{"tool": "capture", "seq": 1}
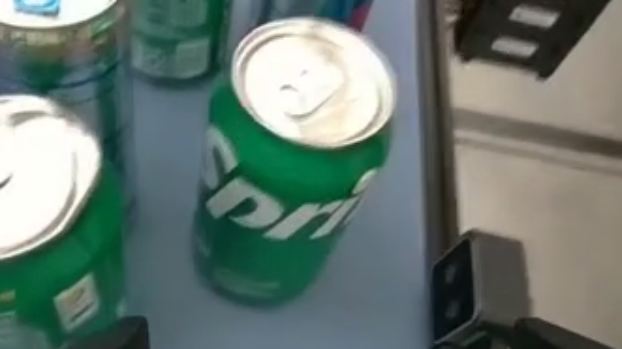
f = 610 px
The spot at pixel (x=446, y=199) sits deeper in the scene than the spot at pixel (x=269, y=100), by 5 in.
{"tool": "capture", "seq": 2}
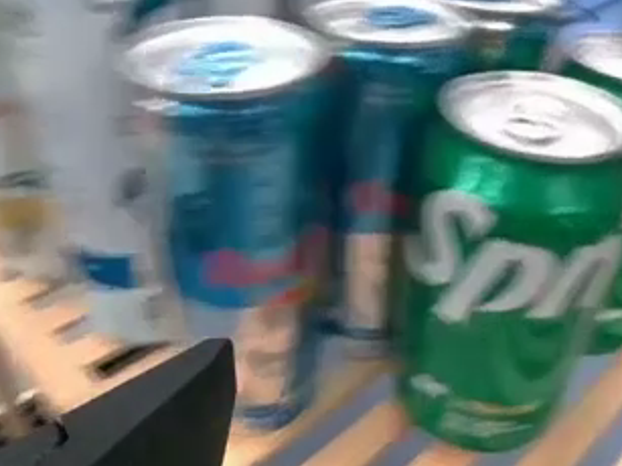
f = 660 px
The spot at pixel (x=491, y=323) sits 8 in from the camera.
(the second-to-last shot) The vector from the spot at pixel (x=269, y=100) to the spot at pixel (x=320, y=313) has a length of 5 in.
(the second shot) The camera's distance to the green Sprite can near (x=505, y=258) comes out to 7 in.
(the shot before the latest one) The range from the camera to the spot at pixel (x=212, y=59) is 13 in.
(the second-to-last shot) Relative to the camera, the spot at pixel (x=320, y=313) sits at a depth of 11 in.
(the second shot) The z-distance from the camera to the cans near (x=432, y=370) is 9 in.
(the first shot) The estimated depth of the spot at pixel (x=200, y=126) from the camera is 12 in.
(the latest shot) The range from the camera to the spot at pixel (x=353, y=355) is 11 in.
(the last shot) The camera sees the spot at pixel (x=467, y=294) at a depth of 8 in.
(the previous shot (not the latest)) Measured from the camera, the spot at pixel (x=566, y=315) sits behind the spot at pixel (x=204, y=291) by 38 in.
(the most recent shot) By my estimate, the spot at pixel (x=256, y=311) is 8 in from the camera.
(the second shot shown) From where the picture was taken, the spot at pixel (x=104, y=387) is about 10 in away.
